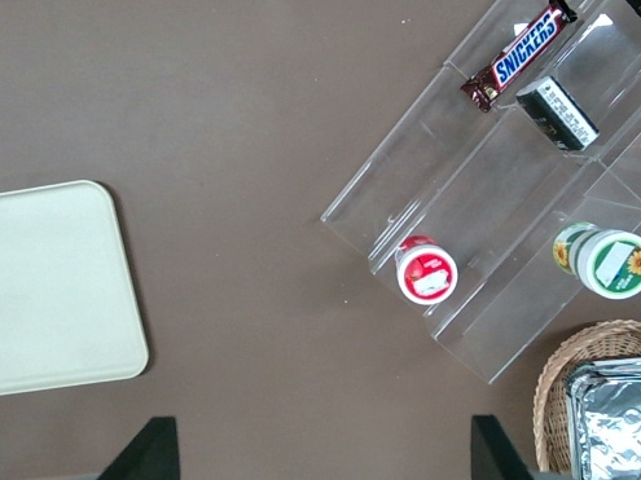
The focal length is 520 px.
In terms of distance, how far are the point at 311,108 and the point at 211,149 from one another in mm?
125

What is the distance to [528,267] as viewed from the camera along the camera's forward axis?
0.580 meters

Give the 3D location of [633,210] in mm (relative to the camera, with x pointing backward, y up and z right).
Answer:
(-516, 31, 327)

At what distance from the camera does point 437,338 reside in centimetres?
61.1

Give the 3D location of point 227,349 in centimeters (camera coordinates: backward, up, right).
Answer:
(-64.6, -13.7, -11.5)

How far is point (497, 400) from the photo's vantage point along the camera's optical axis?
0.634 m

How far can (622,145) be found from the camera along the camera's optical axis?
52.7cm

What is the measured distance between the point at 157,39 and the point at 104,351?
37.7 centimetres

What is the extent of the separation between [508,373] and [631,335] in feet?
0.485

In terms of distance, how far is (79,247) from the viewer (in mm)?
639

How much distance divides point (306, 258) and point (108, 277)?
24.0 cm

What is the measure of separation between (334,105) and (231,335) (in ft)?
0.999

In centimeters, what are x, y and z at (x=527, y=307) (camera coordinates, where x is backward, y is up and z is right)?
(-57.3, -7.7, 23.7)

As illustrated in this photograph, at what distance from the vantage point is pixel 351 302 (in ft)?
2.033

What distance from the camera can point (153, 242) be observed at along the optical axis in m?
0.631

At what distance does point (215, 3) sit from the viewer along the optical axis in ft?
1.884

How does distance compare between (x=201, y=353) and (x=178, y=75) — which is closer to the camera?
(x=178, y=75)

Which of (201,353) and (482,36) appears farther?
(201,353)

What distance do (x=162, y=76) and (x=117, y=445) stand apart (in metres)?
0.487

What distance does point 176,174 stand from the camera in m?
0.613

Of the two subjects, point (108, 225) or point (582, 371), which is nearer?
point (582, 371)
